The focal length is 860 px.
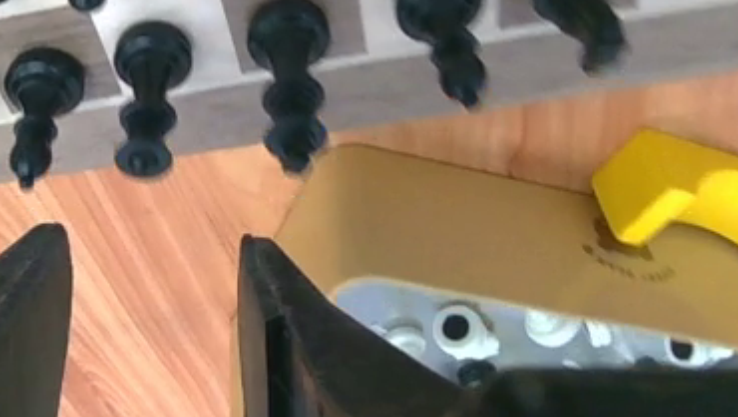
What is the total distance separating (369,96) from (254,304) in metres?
0.11

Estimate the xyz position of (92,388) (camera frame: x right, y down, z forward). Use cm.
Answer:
(-11.9, 7.8, 36.2)

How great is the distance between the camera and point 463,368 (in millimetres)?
364

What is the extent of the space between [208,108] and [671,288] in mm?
151

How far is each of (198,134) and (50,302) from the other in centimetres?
10.3

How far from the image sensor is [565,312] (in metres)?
0.25

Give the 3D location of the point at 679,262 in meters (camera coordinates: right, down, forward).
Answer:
(0.092, 0.016, 0.289)

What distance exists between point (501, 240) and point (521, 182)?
30 millimetres

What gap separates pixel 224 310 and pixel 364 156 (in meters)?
0.10

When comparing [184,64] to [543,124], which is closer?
[184,64]

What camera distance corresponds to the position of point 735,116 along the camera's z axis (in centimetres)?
27.7

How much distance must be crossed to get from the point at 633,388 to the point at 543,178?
25.4cm

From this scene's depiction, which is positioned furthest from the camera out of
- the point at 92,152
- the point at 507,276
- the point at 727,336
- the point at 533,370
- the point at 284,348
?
the point at 727,336

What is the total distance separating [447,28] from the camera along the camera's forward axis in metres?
0.19

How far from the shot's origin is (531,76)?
222mm

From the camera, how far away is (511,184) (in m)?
0.28

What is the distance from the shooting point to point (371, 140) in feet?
0.88

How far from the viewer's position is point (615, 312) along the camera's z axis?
26.4 cm

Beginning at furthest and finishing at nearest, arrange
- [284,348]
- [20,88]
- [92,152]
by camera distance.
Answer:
[92,152] > [20,88] > [284,348]

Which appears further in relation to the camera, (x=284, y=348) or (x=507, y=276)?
(x=507, y=276)

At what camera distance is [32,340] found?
11.0cm

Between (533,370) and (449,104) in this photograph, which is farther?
(449,104)

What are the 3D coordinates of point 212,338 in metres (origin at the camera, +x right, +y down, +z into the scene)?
(-0.063, 0.052, 0.341)
